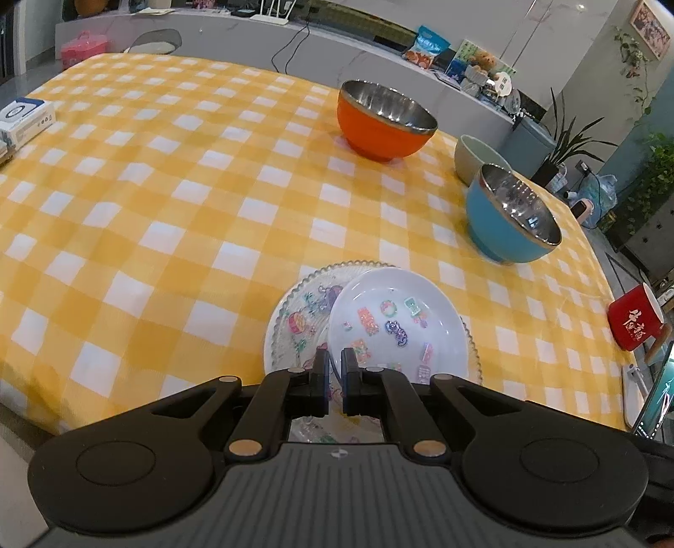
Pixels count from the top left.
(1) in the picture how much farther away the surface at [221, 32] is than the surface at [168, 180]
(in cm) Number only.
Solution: 92.9
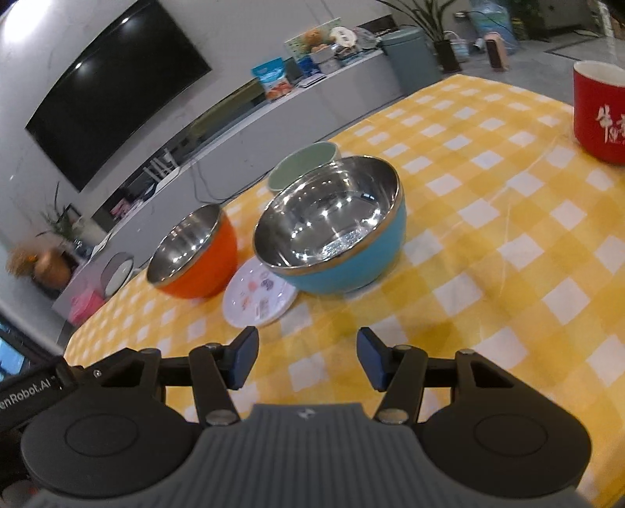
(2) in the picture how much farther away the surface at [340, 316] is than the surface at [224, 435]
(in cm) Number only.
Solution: 18.4
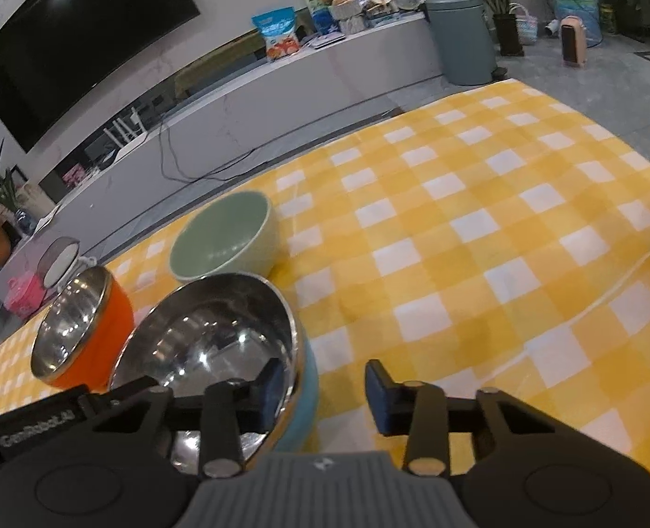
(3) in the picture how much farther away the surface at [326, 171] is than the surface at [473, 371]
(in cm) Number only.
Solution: 18.7
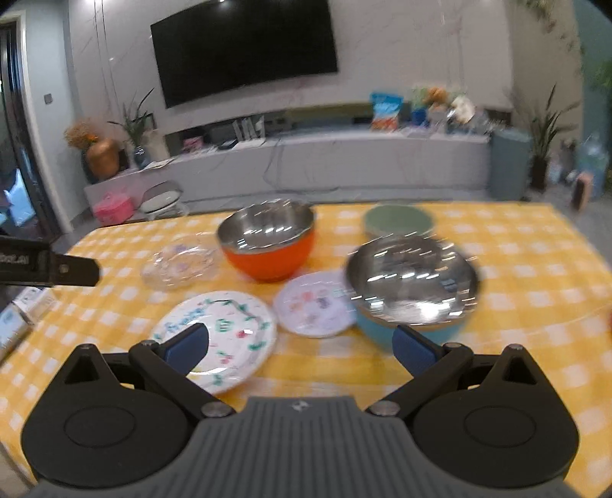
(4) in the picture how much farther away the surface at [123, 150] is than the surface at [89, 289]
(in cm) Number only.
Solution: 154.2
